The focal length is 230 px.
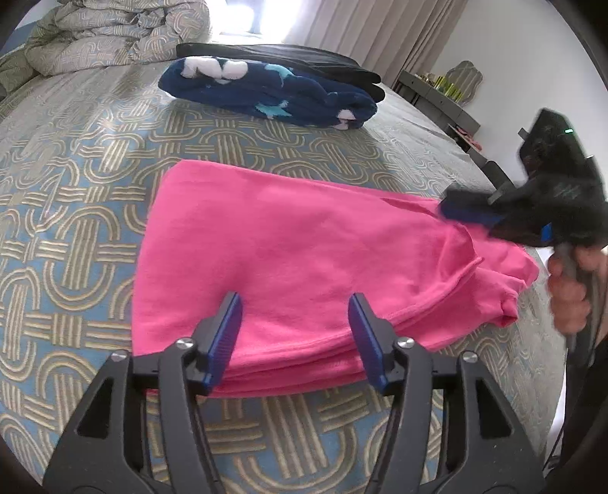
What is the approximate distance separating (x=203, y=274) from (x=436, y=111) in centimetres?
287.1

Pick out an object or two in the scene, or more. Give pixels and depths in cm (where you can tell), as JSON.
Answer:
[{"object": "black garment", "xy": [288, 57], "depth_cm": 24.3}, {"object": "shelf", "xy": [440, 91]}, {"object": "pink pants", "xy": [304, 258], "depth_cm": 13.8}, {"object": "crumpled grey duvet", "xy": [110, 34]}, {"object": "patterned bedspread", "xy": [76, 212]}]

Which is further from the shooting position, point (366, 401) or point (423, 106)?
point (423, 106)

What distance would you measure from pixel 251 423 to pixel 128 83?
1.594 ft

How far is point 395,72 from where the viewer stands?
1.91 m

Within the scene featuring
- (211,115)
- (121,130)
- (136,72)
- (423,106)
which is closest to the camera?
(121,130)

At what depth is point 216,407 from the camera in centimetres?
8.9

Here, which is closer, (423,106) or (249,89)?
(249,89)

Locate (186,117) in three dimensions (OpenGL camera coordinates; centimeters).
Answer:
(-12.8, 14.9, -22.9)

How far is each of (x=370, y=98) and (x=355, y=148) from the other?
0.08 meters

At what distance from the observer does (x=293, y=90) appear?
9.19 inches

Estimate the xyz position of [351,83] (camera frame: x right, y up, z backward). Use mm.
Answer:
(77, 214, -255)

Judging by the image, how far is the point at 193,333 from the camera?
0.261 feet

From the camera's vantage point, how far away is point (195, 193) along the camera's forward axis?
0.14 metres

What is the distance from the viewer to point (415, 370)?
0.197ft

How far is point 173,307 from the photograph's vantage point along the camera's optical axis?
0.332 feet

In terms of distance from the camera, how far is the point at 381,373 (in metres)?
0.07

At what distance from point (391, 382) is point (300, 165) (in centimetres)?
20.9
